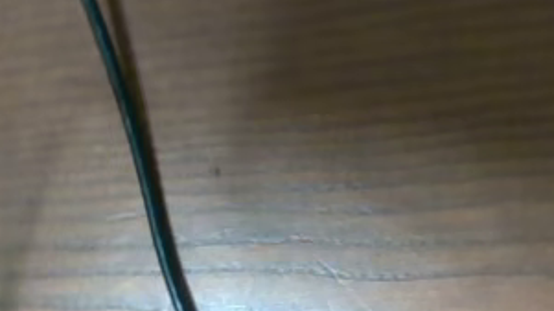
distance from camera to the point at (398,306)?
Approximately 17.3 centimetres

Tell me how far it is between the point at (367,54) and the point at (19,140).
Approximately 10.9 centimetres

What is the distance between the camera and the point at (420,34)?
Approximately 17.4 centimetres

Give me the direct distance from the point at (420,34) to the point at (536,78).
Approximately 3.4 centimetres

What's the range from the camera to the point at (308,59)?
Approximately 17.6 centimetres

